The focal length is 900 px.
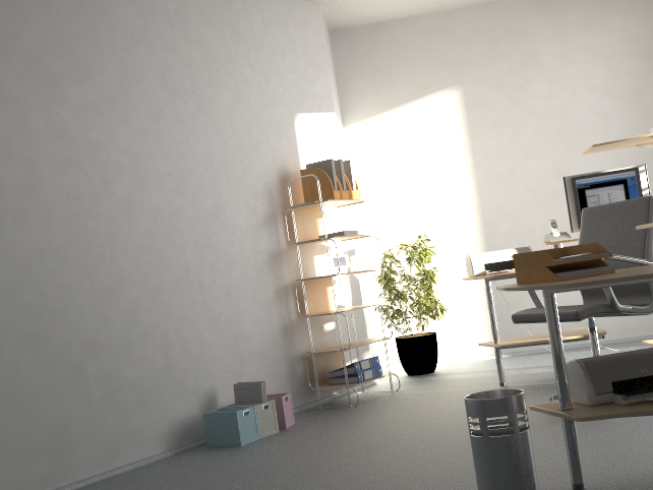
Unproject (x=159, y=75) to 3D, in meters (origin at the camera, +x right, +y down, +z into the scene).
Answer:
(-1.01, -1.02, 5.39)

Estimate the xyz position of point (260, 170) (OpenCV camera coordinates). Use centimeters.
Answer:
(-45, -51, 613)

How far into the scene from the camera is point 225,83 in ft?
19.5

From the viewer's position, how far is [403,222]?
25.6ft

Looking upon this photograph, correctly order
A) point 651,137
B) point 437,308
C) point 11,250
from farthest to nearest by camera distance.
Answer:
point 437,308
point 651,137
point 11,250

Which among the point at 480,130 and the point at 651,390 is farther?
the point at 480,130

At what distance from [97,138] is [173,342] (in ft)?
4.05

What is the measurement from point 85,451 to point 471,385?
2.78 metres

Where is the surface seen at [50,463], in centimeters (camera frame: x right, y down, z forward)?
(-134, 106, 431)

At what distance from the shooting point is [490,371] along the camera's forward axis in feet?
22.4

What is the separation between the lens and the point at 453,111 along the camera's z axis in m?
7.78

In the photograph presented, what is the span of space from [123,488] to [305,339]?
89.1 inches

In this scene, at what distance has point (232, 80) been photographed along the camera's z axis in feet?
19.7

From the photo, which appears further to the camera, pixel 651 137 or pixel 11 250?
pixel 651 137

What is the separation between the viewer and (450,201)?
7761mm

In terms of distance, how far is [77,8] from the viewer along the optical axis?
4904 mm

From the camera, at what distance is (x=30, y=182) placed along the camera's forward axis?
14.6 ft

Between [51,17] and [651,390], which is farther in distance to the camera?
[51,17]

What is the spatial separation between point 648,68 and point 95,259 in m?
5.07

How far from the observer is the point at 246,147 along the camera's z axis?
603cm

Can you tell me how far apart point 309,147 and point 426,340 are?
1.79m

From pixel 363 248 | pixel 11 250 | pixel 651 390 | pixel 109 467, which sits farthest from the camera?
pixel 363 248

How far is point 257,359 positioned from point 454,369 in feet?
6.82
